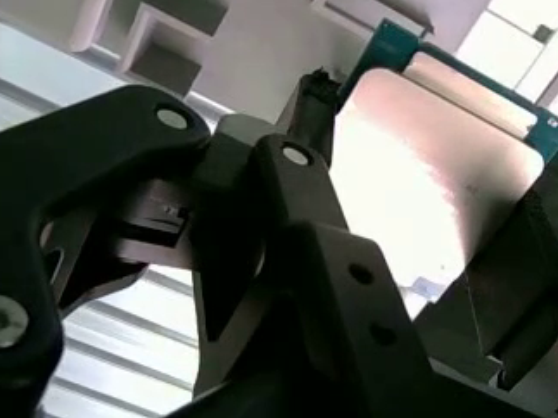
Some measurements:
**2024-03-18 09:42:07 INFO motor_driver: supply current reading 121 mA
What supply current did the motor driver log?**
The motor driver logged a supply current of 121 mA.

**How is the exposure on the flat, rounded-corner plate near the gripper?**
Overexposed, with strong glare

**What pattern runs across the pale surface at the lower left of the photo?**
Parallel diagonal grooves

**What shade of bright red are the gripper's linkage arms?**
The gripper's linkage arms are black, not red.

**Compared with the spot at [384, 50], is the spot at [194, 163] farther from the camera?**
no

